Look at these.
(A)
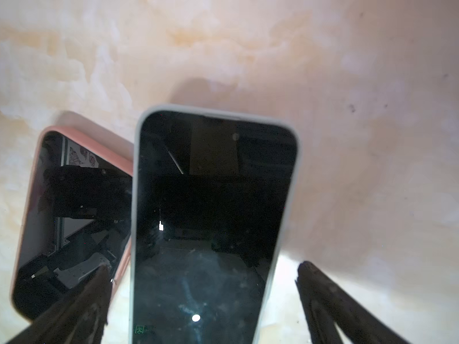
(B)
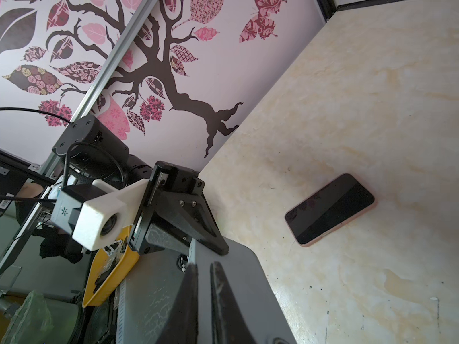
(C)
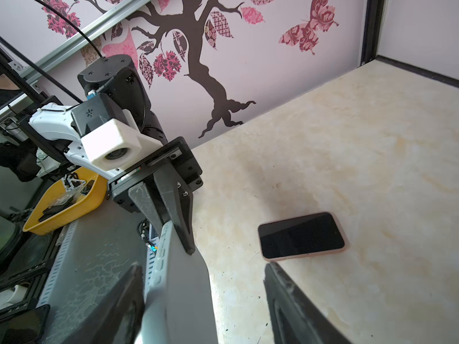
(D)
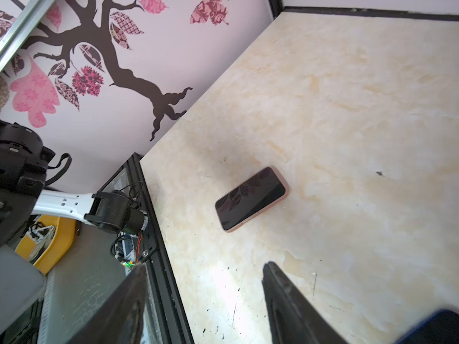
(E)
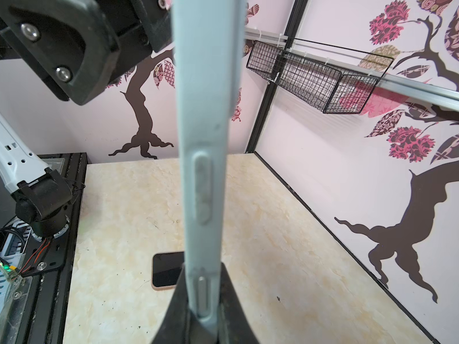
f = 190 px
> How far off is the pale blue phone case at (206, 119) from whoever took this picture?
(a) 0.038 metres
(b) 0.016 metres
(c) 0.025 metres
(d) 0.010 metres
(a) 0.038 metres
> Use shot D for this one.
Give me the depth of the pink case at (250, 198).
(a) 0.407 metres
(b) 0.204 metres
(a) 0.407 metres
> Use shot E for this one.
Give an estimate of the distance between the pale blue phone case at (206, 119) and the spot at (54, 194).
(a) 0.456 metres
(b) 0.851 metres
(a) 0.456 metres
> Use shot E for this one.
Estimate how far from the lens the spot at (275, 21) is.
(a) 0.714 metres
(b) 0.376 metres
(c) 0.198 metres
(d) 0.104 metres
(a) 0.714 metres
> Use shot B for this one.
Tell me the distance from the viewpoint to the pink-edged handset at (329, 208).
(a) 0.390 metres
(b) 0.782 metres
(a) 0.390 metres
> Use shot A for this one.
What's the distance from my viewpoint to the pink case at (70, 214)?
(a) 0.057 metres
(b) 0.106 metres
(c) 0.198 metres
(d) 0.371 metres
(b) 0.106 metres
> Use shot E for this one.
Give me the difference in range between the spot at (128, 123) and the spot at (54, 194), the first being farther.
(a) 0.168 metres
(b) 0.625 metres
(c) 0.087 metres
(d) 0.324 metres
(d) 0.324 metres
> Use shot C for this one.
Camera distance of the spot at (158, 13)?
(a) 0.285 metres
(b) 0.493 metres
(b) 0.493 metres
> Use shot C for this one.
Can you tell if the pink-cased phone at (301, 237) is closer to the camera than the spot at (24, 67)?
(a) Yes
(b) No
(a) Yes
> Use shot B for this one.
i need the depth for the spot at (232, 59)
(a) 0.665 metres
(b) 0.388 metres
(a) 0.665 metres
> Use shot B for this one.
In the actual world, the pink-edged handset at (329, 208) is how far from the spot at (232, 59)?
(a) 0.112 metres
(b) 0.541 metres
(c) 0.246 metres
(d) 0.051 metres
(b) 0.541 metres
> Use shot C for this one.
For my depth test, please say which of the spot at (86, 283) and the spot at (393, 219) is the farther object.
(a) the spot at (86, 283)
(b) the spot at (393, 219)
(a) the spot at (86, 283)
